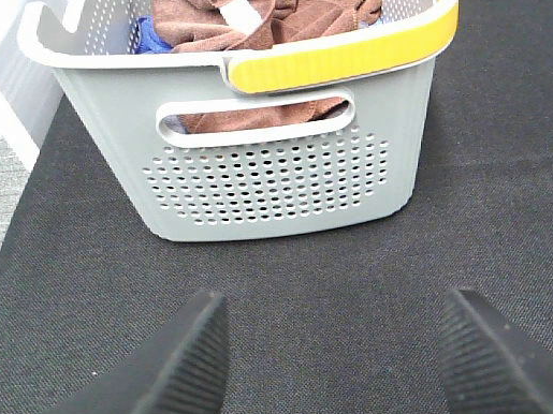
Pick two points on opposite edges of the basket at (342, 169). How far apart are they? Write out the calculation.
Physical size ≈ 22.6 cm
Opposite edges: (69, 98), (427, 98)
Size in pixels = 427 - 69 = 358 px
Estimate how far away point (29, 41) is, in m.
0.309
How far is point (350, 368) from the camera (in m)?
0.364
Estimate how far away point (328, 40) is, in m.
0.292
